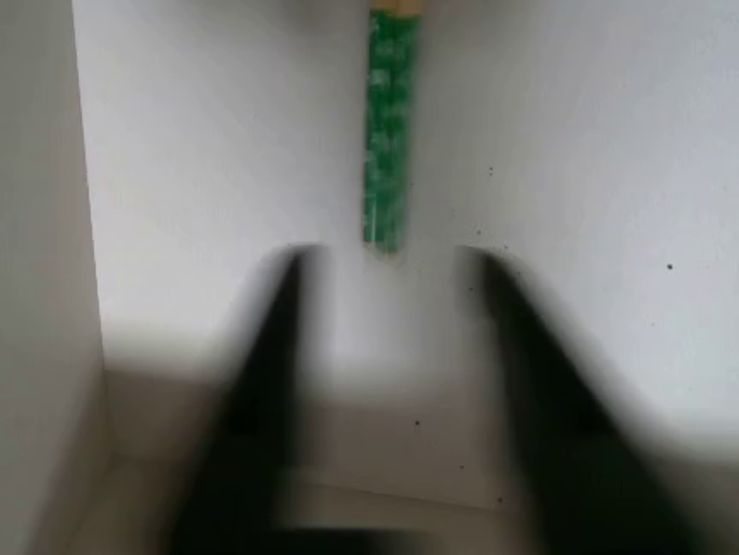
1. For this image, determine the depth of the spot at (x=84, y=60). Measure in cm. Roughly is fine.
It's roughly 17 cm from the lens.
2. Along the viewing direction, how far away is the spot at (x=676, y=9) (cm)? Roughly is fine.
Estimated at 16 cm.
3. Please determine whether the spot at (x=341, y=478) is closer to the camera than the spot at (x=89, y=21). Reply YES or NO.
NO
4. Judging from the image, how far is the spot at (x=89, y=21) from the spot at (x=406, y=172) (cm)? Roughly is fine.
roughly 11 cm
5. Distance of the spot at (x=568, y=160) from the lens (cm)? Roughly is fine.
Maybe 18 cm.
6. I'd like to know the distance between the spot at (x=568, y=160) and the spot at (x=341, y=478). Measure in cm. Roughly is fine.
Roughly 17 cm.
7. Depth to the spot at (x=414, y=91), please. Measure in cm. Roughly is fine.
Maybe 17 cm.
